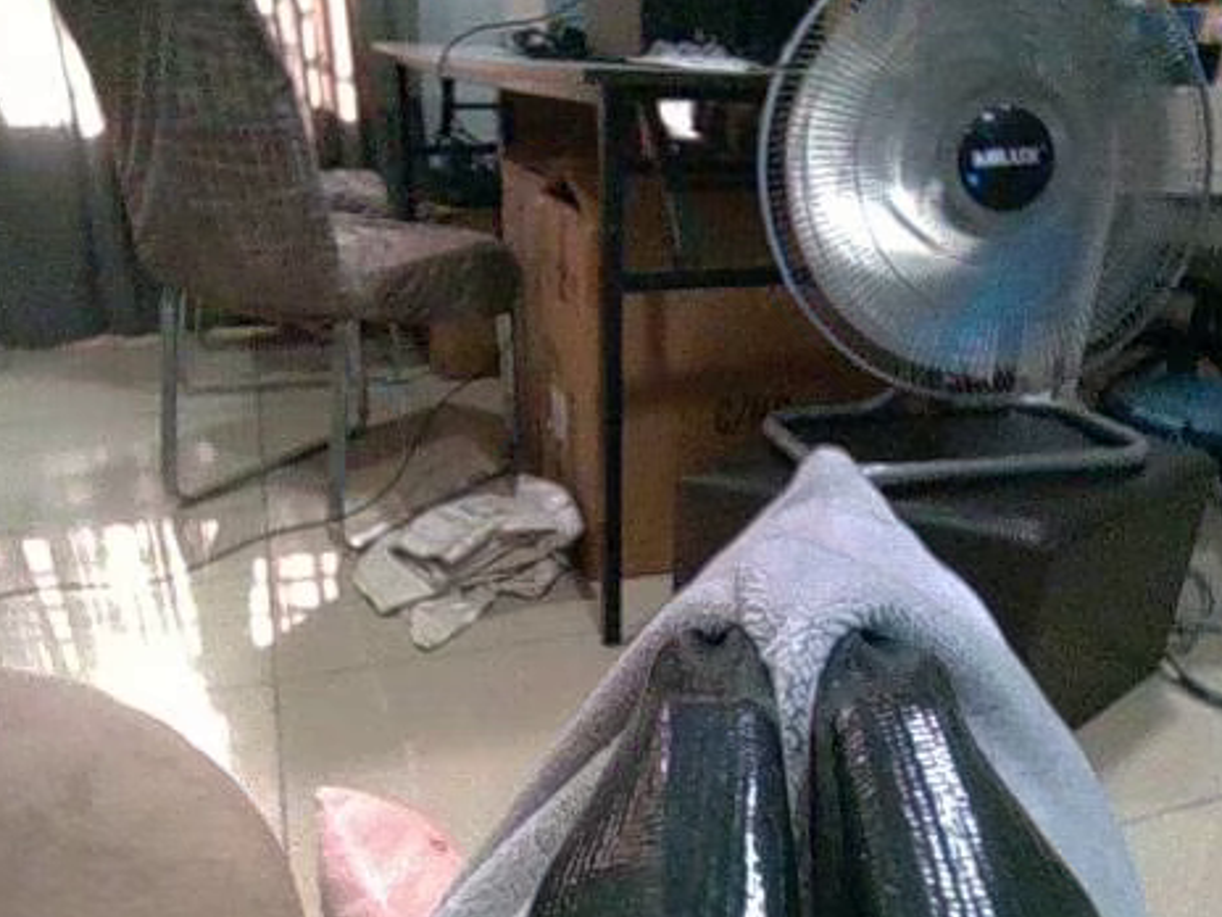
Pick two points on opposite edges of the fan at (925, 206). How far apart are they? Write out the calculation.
True size ≈ 42.3 cm
Edges: (765, 206), (1204, 206)
Apparent size = 1204 - 765 = 439 px
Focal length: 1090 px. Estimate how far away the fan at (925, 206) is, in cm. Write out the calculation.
Distance = focal length × true size / apparent size = 1090 × 42.3 / 439 = 105.0 cm
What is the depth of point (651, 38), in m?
1.246
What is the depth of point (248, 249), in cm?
134.5
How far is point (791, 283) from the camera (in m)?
1.025
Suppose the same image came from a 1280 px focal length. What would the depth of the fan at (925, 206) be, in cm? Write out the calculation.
Distance = focal length × true size / apparent size = 1280 × 42.3 / 439 = 123.3 cm
